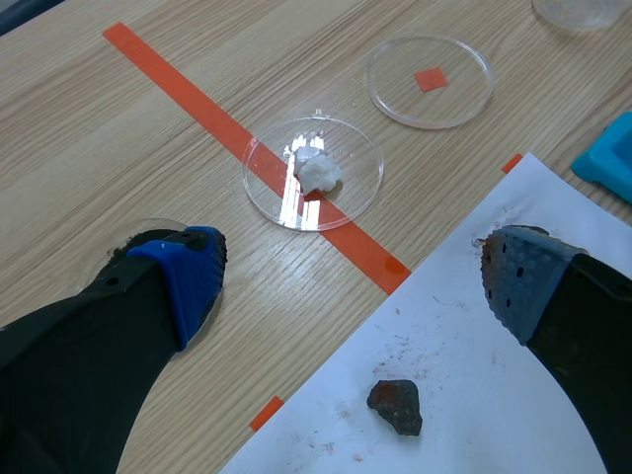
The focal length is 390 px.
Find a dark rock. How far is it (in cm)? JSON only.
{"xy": [395, 407], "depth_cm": 18.3}
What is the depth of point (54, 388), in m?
0.06
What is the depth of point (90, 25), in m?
0.33
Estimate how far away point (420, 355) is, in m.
0.21
